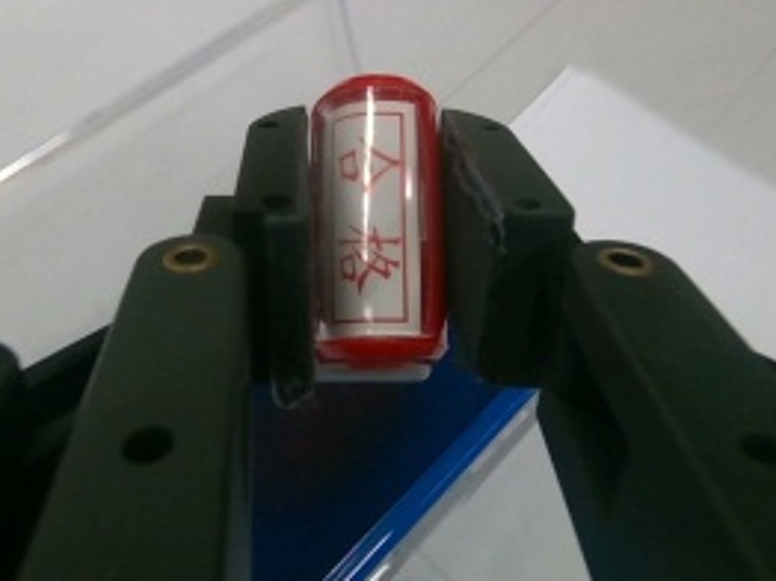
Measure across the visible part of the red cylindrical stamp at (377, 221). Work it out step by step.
True size ≈ 4.9 cm
Endpoints: (372, 75), (382, 365)
Size in the image = √((382 − 372)² + (365 − 75)²) = 290 px
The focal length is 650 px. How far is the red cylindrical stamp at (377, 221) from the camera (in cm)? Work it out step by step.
Distance from the camera = focal length × true size ÷ size in the image = 650 × 4.9 ÷ 290 = 11.0 cm
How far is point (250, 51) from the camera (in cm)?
28.9
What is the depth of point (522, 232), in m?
0.083
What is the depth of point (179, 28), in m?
0.295
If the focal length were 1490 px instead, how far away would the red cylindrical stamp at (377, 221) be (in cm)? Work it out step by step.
Distance from the camera = focal length × true size ÷ size in the image = 1490 × 4.9 ÷ 290 = 25.2 cm
